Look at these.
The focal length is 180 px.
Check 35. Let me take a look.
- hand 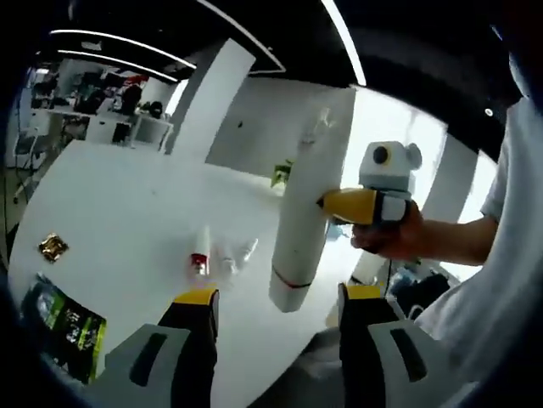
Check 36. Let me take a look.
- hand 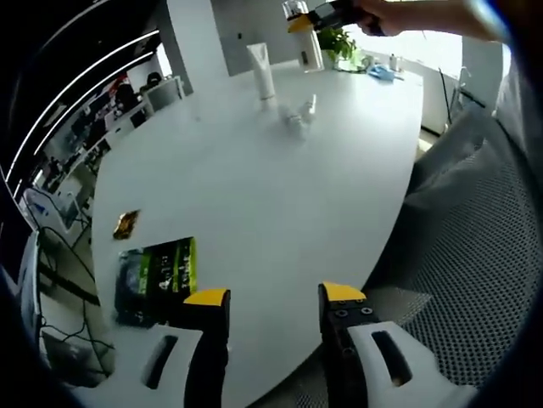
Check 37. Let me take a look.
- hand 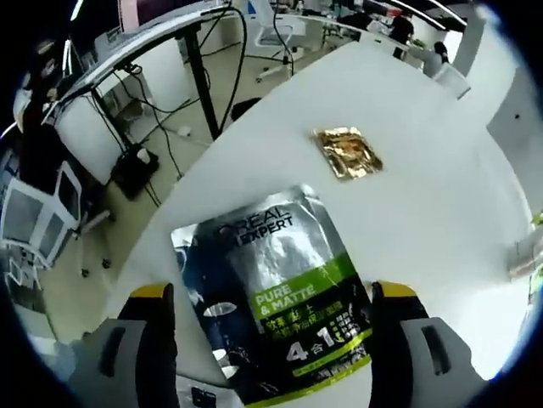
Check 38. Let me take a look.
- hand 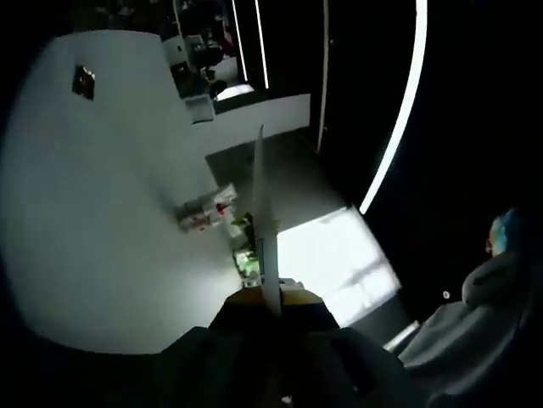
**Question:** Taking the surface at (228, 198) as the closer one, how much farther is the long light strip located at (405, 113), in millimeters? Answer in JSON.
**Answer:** {"value_mm": 693}

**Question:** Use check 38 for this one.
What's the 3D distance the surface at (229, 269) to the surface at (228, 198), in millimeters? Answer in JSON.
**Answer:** {"value_mm": 508}

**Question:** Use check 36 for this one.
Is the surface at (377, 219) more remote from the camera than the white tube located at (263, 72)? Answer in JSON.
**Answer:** {"value": false}

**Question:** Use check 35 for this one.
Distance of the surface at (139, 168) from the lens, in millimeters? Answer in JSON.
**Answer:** {"value_mm": 588}

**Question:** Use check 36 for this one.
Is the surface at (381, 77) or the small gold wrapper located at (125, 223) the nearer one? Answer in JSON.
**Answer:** {"value": "small gold wrapper located at (125, 223)"}

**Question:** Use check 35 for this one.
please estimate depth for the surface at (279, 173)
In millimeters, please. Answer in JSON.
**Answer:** {"value_mm": 1231}

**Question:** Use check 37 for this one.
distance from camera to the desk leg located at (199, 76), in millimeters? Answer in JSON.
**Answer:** {"value_mm": 384}

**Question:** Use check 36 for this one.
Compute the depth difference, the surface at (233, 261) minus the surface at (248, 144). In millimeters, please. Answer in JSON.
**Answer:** {"value_mm": -142}

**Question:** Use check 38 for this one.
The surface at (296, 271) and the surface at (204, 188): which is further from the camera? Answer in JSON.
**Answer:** {"value": "surface at (296, 271)"}

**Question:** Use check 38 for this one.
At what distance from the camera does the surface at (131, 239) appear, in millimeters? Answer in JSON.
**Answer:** {"value_mm": 227}

